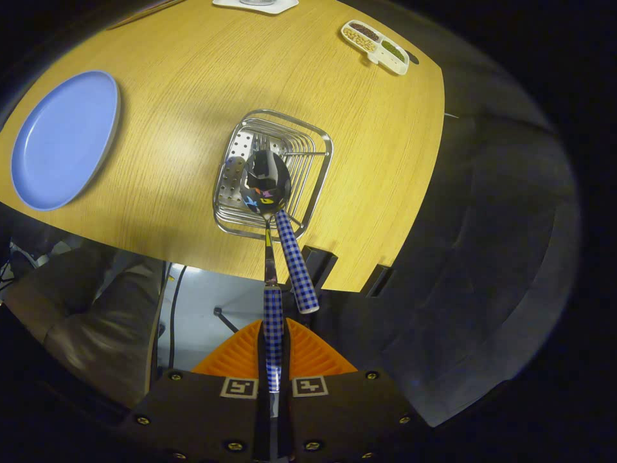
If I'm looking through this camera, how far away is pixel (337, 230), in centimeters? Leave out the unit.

31.7

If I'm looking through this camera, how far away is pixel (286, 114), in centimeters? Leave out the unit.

22.4

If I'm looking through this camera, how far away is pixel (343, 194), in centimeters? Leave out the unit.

29.9

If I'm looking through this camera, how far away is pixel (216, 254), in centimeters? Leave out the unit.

24.8

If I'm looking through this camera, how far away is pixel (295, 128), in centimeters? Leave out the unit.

23.8

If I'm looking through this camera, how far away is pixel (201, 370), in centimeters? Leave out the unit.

6.4

